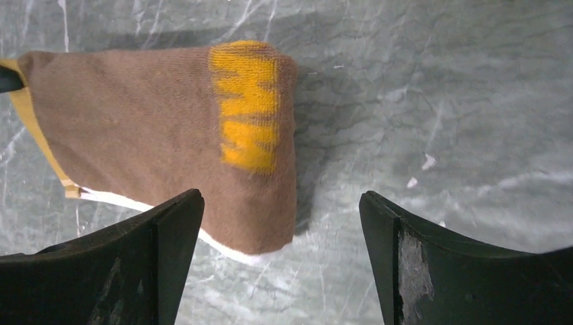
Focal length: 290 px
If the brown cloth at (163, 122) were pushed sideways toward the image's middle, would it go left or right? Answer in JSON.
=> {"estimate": "right"}
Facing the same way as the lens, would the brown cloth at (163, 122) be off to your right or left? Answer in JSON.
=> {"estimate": "left"}
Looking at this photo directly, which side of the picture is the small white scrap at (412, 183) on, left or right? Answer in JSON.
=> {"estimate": "right"}
